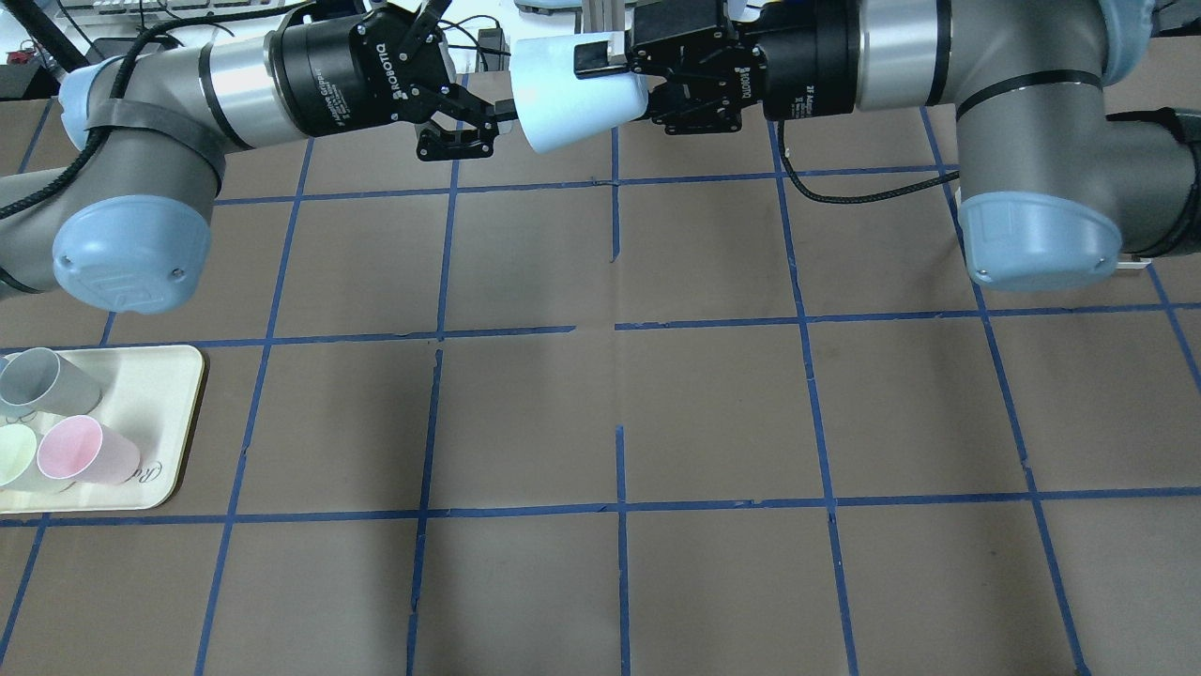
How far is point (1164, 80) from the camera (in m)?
1.00
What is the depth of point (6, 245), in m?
0.39
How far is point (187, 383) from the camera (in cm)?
87.9
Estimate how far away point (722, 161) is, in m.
0.99
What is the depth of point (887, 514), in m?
0.77
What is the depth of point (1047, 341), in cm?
84.3
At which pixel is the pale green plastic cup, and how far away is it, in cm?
(18, 444), 80.0 cm
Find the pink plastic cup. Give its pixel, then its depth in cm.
(73, 447), 81.0 cm
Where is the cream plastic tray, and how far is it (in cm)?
(151, 391), 87.8 cm
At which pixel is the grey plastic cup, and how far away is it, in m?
(37, 376), 0.843 m
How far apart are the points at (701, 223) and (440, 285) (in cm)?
38.5
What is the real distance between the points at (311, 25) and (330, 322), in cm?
53.7
